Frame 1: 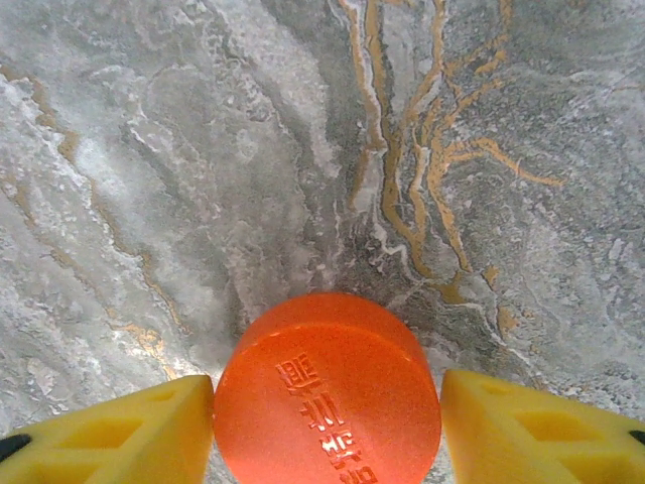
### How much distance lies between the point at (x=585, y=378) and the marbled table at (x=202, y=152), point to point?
11.0 cm

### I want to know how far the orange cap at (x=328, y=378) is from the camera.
8.2 cm

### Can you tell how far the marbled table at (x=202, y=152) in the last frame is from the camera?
9.2 cm

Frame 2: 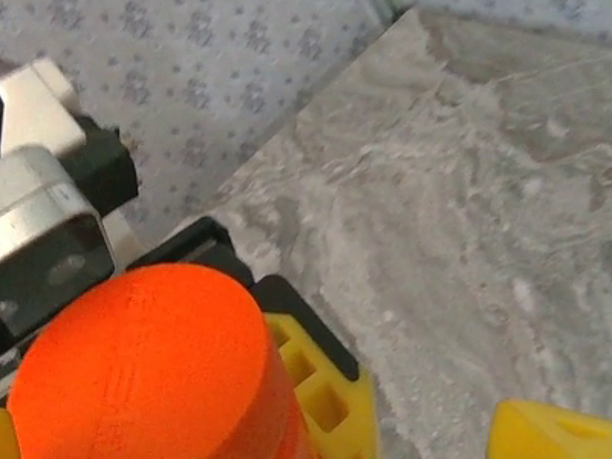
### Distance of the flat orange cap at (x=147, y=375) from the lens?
10.0 cm

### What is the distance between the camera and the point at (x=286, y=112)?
89.7 cm

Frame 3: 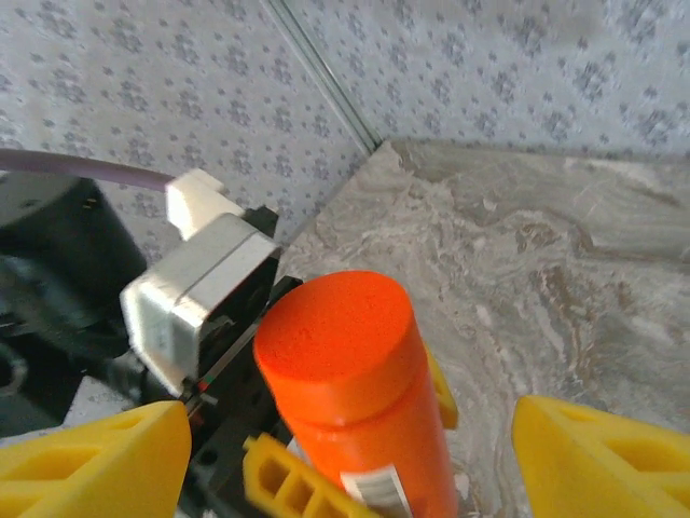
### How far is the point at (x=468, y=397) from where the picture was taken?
42.8 cm

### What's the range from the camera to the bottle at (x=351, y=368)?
10.9 cm

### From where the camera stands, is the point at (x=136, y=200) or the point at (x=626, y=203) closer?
the point at (x=626, y=203)

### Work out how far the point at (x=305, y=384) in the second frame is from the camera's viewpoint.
15.9 cm

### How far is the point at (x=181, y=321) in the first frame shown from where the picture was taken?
10.2 cm

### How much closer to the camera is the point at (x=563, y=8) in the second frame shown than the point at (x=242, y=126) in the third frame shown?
13.9 cm

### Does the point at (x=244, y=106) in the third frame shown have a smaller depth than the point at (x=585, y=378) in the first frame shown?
no

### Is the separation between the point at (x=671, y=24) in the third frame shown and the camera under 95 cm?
yes

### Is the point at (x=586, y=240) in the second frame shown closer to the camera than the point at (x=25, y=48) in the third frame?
yes

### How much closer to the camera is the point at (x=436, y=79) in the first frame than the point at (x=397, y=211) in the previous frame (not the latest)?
53.2 cm

